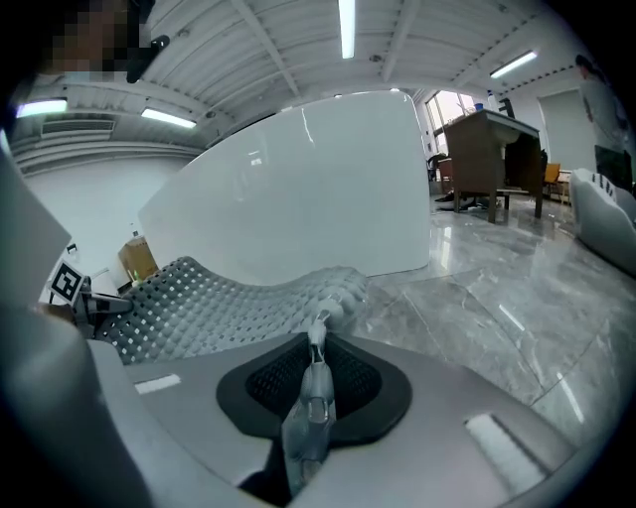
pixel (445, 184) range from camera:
252.4 cm
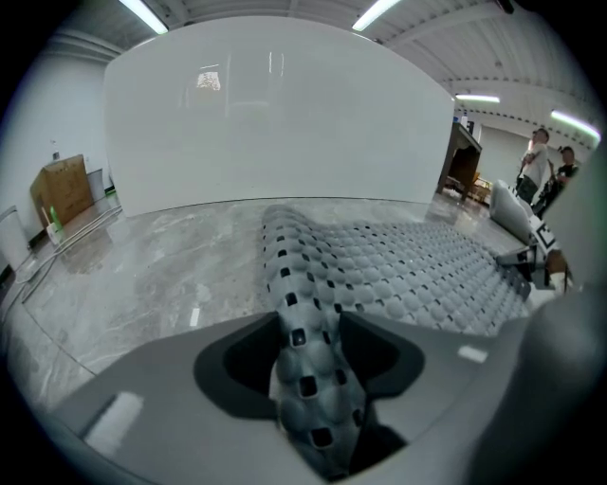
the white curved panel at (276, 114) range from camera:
28.9 cm
